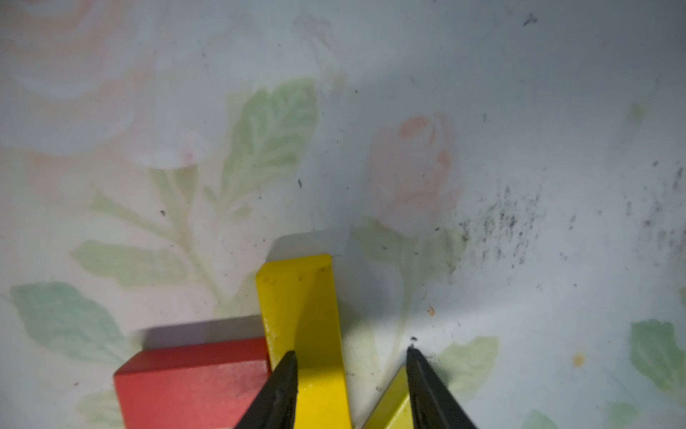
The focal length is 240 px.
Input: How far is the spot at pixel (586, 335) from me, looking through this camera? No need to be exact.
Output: 12 cm or so.
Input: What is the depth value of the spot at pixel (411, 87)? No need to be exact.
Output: Depth: 10 cm.
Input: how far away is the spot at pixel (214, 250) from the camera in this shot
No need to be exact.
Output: The depth is 10 cm.
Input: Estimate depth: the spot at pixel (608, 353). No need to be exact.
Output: Roughly 13 cm.
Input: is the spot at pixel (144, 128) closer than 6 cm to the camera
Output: no
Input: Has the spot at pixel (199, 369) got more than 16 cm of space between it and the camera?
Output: no
